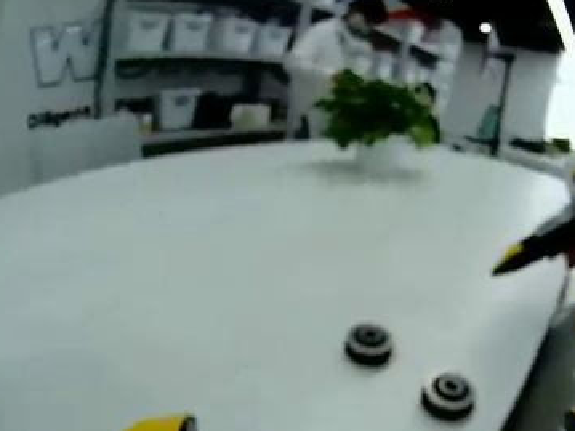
Question: Can you tell how far the point at 279,189 is from the camera, in feet?
Answer: 2.5

Question: Can you tell how far the point at 543,157 is from the camera, in feet?
Answer: 8.9

Question: Can you tell how far the point at 218,36 is from the camera, in feet?
Answer: 6.8

Question: Can you tell how far the point at 420,12 is from the camera, in feet?
Answer: 11.3

Question: Can you tell how far the point at 385,193 is from the camera, in feet?
Answer: 2.6

Question: Can you tell how far the point at 143,404 is from the camera, in feet?
Answer: 0.7

Question: Depth of the point at 151,60 from the viewer, in feet?
Answer: 6.4

Question: Judging from the image, how far is the point at 151,60 from the point at 420,12, in feet?
Answer: 10.5

